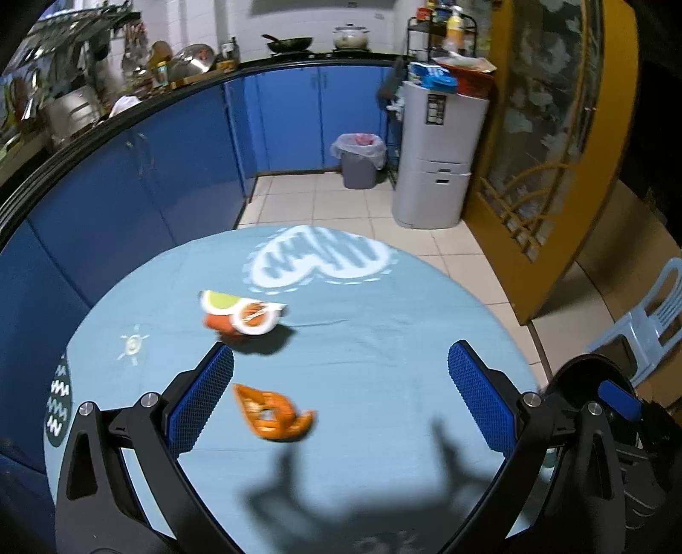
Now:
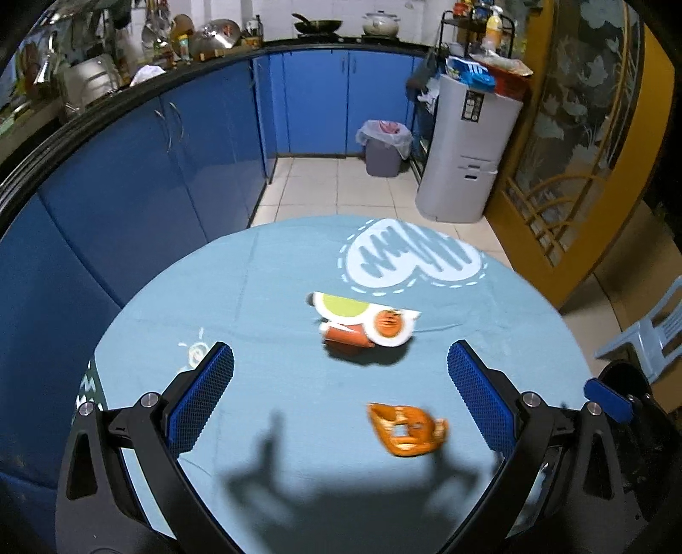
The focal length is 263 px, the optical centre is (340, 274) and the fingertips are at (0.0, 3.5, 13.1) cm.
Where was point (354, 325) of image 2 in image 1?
[224, 315]
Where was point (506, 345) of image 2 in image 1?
[402, 340]
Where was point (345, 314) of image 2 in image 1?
[221, 306]
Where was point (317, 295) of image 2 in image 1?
[206, 293]
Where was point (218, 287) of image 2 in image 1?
[153, 293]
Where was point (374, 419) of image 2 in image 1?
[241, 401]
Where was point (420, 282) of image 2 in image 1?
[316, 280]
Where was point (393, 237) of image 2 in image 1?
[300, 242]
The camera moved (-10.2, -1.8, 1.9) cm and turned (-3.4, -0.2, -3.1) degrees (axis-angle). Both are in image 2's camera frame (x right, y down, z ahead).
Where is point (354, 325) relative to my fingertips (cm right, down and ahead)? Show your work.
Same point in image 1: (224, 315)
Lens distortion: too large to triangulate
Depth by eye ≈ 17.7 cm
Right of the camera = (x - centre x) · depth / focal length = (354 - 340) · 17.7 / 263 = 0.9 cm
Down from the camera = (y - centre y) · depth / focal length = (325 - 274) · 17.7 / 263 = 3.4 cm
Offset = (right, down, depth) - fingertips = (0.9, 3.4, 17.7) - (0.0, 3.5, 13.1) = (0.9, -0.1, 4.6) cm
Between the fingers? no
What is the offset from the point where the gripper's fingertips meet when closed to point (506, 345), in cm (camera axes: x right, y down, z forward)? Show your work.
Same point in image 1: (402, 340)
Lens distortion: too large to triangulate
Depth by eye ≈ 20.2 cm
Right of the camera ≈ 15.4 cm
Down from the camera ≈ 6.6 cm
Offset = (right, down, depth) - fingertips = (15.4, 6.6, 20.2) - (0.0, 3.5, 13.1) = (15.4, 3.1, 7.1) cm
Between the fingers? no
